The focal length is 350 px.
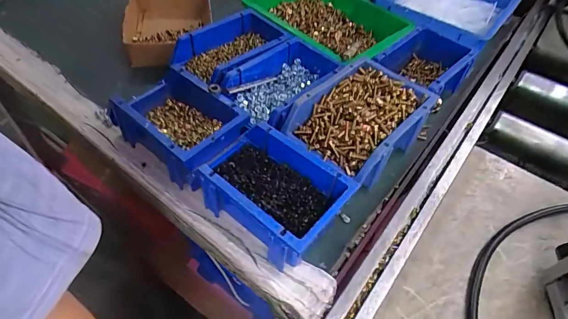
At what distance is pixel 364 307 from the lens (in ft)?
1.231

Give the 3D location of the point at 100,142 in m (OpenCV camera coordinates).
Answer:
(-0.240, -0.022, 0.459)

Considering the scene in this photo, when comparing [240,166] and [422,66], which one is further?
[422,66]

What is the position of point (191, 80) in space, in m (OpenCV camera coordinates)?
(-0.118, -0.101, 0.447)

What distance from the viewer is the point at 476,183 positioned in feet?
1.601

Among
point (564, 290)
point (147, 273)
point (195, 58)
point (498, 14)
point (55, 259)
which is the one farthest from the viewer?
point (147, 273)

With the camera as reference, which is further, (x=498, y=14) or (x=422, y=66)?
(x=498, y=14)

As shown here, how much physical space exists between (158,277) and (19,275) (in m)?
0.568

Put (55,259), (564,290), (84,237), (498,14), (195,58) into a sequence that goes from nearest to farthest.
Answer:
1. (55,259)
2. (84,237)
3. (564,290)
4. (195,58)
5. (498,14)

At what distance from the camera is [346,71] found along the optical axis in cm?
47.2

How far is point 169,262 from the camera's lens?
0.730 metres

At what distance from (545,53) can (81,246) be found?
84.1 cm

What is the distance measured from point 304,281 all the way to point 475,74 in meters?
0.476

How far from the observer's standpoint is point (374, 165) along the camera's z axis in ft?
1.237

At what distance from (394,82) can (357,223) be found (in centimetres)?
19.0

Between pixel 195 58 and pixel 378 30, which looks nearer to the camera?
pixel 195 58

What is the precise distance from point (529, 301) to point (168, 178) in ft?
1.431

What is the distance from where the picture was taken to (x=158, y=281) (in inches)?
29.63

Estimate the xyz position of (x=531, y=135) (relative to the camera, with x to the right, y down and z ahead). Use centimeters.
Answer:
(40.4, -3.9, 57.3)

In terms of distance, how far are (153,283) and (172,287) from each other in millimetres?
66

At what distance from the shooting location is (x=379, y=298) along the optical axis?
0.381m

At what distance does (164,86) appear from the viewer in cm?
50.8

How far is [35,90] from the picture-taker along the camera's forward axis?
1.688 feet
